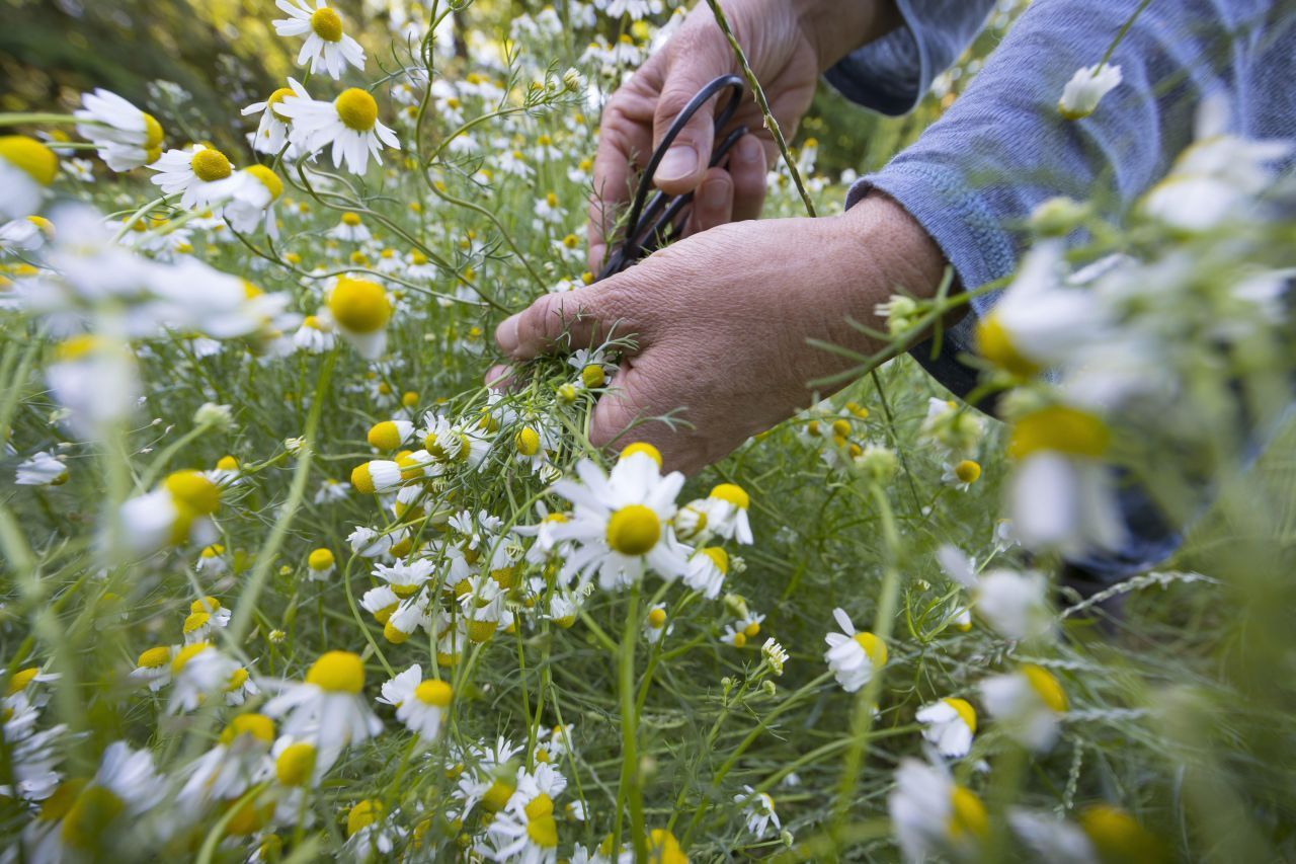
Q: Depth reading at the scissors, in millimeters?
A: That's 284 mm.
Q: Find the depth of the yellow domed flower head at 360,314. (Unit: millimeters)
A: It's 130 mm away.
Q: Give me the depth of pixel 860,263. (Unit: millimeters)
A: I'd estimate 208 mm.
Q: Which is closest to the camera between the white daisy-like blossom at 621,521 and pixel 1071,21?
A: That's the white daisy-like blossom at 621,521.
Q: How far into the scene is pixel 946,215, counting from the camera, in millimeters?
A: That's 203 mm.
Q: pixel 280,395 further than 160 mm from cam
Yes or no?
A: Yes
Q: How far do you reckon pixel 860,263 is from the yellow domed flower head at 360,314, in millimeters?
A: Close to 133 mm.
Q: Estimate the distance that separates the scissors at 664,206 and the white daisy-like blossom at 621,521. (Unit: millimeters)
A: About 176 mm apart.
